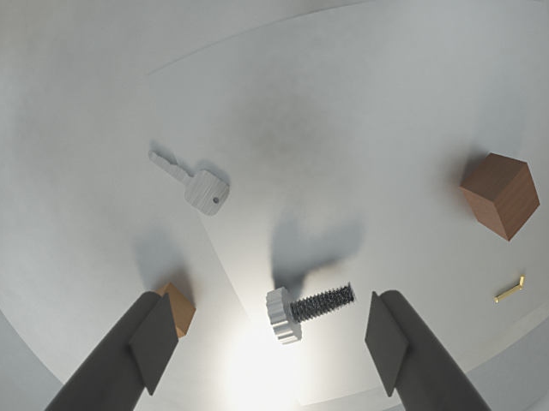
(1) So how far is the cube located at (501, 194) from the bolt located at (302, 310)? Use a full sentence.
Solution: The segment joining the cube located at (501, 194) and the bolt located at (302, 310) has a length of 14.2 cm.
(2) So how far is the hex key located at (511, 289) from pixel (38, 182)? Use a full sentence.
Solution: The segment joining the hex key located at (511, 289) and pixel (38, 182) has a length of 43.8 cm.
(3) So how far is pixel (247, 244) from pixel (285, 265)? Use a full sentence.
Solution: The segment joining pixel (247, 244) and pixel (285, 265) has a length of 2.9 cm.
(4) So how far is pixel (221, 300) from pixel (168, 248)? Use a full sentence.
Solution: The segment joining pixel (221, 300) and pixel (168, 248) has a length of 5.5 cm.
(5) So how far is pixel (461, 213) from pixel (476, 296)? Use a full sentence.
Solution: The segment joining pixel (461, 213) and pixel (476, 296) has a length of 9.4 cm.
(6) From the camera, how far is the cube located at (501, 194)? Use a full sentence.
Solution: Looking through the camera, the cube located at (501, 194) is about 12.0 cm away.
